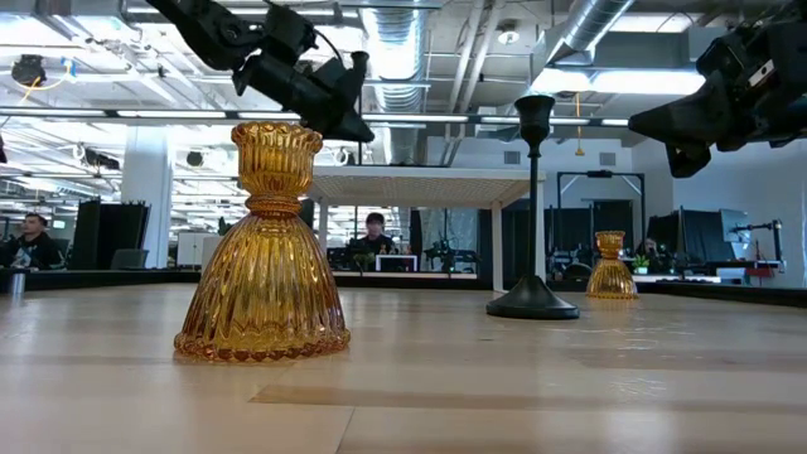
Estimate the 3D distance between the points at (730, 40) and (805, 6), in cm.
7.2
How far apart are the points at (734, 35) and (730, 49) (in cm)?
1.5
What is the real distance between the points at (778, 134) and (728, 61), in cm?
8.4
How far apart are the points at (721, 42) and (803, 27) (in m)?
0.072
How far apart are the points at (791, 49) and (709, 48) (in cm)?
11.3
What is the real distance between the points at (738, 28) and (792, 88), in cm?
12.1
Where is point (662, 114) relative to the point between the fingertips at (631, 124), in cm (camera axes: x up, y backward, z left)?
0.6, 1.4, -2.3
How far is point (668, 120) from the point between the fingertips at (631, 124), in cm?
3.2
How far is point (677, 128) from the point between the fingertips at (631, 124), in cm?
4.0
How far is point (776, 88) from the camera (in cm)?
33.8
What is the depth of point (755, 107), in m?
0.371
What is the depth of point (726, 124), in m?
0.363
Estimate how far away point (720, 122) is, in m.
0.371
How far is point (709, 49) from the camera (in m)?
0.417
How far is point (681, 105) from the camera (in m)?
0.393
